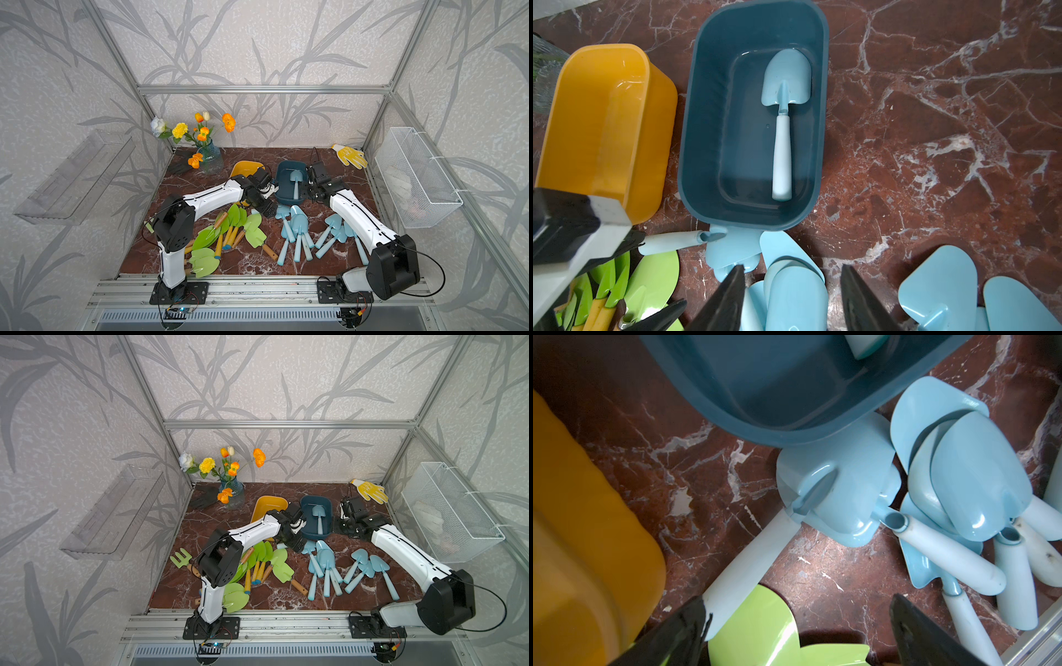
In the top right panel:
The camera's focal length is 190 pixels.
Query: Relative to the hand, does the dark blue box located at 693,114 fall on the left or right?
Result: left
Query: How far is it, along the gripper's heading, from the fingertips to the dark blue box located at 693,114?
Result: about 16.8 centimetres
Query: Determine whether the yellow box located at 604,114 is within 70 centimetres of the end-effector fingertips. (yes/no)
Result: yes
